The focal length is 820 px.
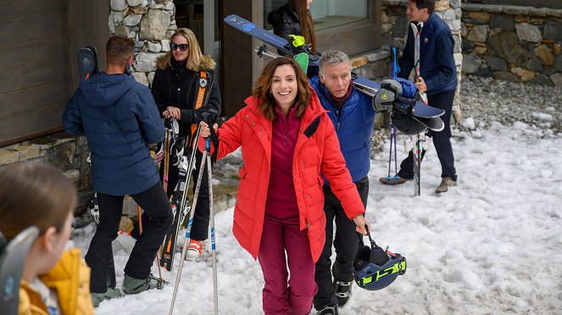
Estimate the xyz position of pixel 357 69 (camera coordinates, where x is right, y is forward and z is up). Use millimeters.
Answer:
(882, 9531, 1015)

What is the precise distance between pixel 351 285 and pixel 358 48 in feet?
15.8

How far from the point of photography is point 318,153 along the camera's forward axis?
4578 mm

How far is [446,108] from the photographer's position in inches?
305

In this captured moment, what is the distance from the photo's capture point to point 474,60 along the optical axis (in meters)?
12.1

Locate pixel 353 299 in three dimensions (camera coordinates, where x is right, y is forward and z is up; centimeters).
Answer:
(50, 569, -98)

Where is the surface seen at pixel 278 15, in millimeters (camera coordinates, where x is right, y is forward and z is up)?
(-23, 7527, 1297)

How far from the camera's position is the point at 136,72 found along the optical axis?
6.53m

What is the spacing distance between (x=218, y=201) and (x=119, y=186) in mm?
1800

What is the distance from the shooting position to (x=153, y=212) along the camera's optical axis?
539 centimetres

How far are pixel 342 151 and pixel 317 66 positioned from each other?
25.6 inches

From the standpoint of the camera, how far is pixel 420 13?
7.53m

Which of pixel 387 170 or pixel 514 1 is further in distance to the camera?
pixel 514 1

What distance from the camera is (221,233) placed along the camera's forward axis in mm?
6625

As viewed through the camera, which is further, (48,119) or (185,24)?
(185,24)

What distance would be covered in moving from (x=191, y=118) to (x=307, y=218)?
1.58m

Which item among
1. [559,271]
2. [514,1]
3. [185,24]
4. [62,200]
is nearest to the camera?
[62,200]

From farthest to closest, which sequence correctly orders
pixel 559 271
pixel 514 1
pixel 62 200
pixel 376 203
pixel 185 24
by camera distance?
pixel 514 1
pixel 185 24
pixel 376 203
pixel 559 271
pixel 62 200

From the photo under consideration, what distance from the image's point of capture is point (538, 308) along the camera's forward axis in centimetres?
557

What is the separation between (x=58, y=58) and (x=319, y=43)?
3477 mm

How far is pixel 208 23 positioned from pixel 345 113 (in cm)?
404

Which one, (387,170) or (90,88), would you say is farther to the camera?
(387,170)

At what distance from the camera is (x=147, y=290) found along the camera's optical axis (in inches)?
220
